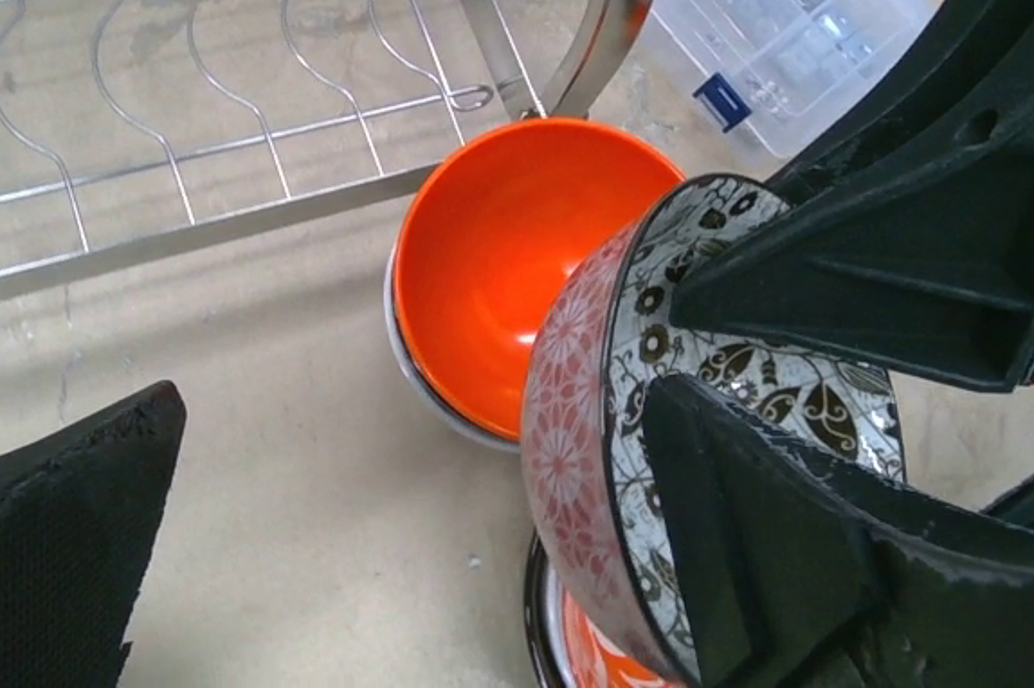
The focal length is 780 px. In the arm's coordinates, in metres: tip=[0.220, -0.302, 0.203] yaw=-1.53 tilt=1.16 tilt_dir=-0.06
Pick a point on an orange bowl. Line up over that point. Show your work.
Orange bowl: pixel (548, 182)
Going straight down, the gripper lands at: (346, 461)
Error right in the image ~ 0.063 m
Error up in the image ~ 0.097 m
Image right, in the arm's axes = (cos(yaw), sin(yaw)) = (cos(-1.53), sin(-1.53)) = (0.041, -0.999)
Image up, in the arm's axes = (-sin(yaw), cos(yaw)) = (0.999, 0.041)
Move = error right * image right + error up * image up = 0.063 * (0.041, -0.999) + 0.097 * (0.999, 0.041) = (0.099, -0.059) m
New position = tip + move = (0.220, -0.302) + (0.099, -0.059) = (0.319, -0.361) m
Distance to move = sqrt(0.099**2 + (-0.059)**2) = 0.115 m
Lined up before the move (within 0.02 m)? 0.115 >= 0.02, so no
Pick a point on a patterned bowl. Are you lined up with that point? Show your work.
Patterned bowl: pixel (818, 398)
Going straight down, the gripper lands at: (346, 461)
Error right in the image ~ 0.109 m
Error up in the image ~ 0.007 m
Image right, in the arm's axes = (cos(yaw), sin(yaw)) = (cos(-1.53), sin(-1.53)) = (0.041, -0.999)
Image up, in the arm's axes = (-sin(yaw), cos(yaw)) = (0.999, 0.041)
Move = error right * image right + error up * image up = 0.109 * (0.041, -0.999) + 0.007 * (0.999, 0.041) = (0.011, -0.109) m
New position = tip + move = (0.220, -0.302) + (0.011, -0.109) = (0.231, -0.411) m
Distance to move = sqrt(0.011**2 + (-0.109)**2) = 0.110 m
Lined up (within 0.02 m)? 0.110 >= 0.02, so no
